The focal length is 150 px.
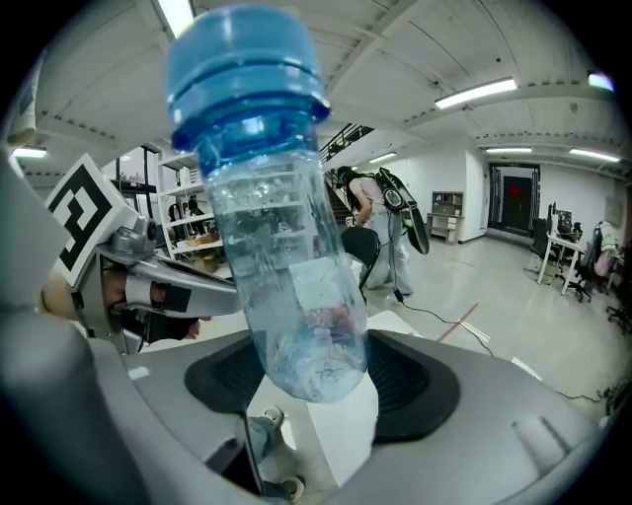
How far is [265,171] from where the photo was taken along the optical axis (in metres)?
0.05

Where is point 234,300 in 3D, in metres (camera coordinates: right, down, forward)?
(-0.077, 0.041, 0.127)

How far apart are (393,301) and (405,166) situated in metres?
4.63

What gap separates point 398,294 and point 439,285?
0.68 m

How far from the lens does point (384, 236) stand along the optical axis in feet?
4.36

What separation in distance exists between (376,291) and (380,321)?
104.8cm

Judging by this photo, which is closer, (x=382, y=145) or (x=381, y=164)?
(x=382, y=145)

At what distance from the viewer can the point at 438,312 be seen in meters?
1.11

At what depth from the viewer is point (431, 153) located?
296.9 cm

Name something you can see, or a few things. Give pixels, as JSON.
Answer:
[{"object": "clear bottle", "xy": [288, 248]}]

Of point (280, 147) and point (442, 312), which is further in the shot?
point (442, 312)

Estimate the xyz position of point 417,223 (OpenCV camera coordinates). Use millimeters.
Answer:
(868, -292, 1125)

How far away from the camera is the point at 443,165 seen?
2769mm

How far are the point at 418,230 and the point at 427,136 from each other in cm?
386.2

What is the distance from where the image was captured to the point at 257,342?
0.06 metres

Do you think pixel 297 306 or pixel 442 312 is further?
pixel 442 312

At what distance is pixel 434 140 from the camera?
107.15 inches

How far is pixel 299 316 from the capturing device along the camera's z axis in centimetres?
5.7
